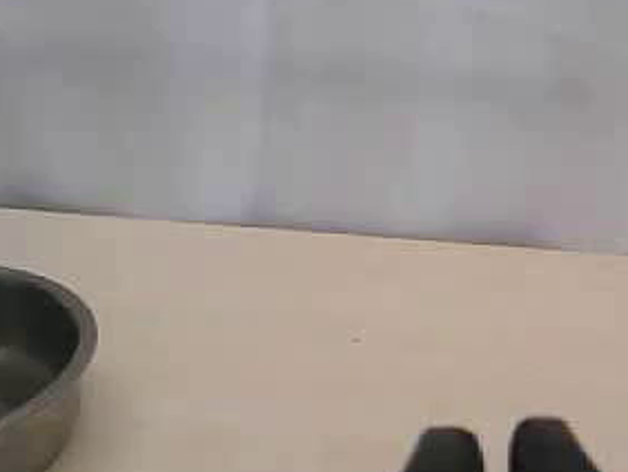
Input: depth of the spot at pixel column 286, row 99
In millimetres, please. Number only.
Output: 702
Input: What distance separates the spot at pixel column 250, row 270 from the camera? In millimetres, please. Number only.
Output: 680
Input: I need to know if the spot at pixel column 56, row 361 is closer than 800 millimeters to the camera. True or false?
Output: true
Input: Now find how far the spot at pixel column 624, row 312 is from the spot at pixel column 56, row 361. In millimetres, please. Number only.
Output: 315
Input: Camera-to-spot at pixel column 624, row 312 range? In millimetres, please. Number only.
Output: 630
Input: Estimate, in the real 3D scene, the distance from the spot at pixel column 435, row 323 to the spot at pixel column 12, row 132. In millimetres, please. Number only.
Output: 315
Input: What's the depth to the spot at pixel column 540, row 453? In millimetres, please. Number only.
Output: 104
